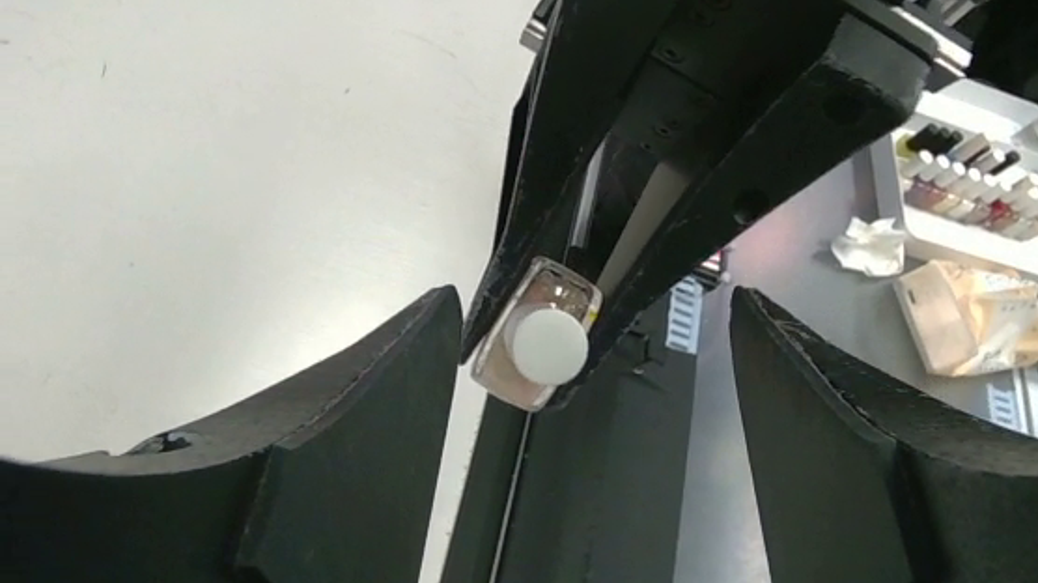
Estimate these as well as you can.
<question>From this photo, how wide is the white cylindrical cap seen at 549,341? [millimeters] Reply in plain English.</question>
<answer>The real-world width of the white cylindrical cap seen at 549,341 is close to 17 millimeters.</answer>
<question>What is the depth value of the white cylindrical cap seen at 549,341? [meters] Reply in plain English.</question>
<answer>The depth of the white cylindrical cap seen at 549,341 is 0.154 meters.</answer>
